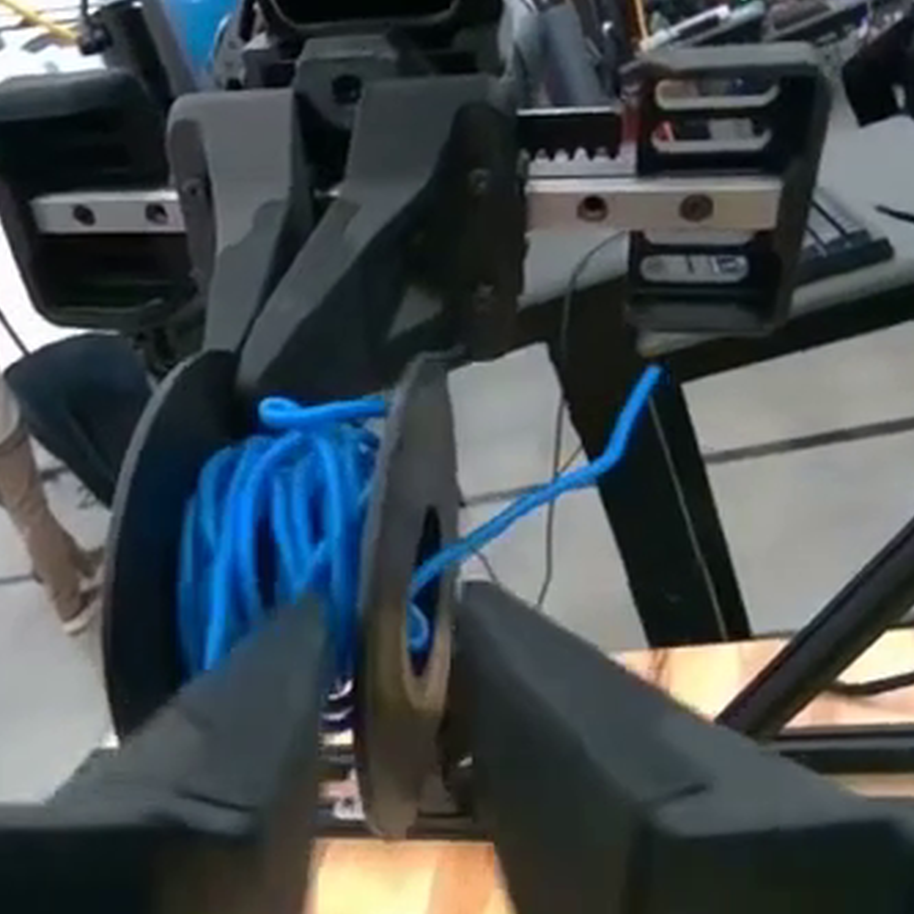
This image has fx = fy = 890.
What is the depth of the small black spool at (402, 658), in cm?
11.4
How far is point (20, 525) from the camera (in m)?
3.069
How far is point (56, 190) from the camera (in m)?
0.214
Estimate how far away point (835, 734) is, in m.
0.519
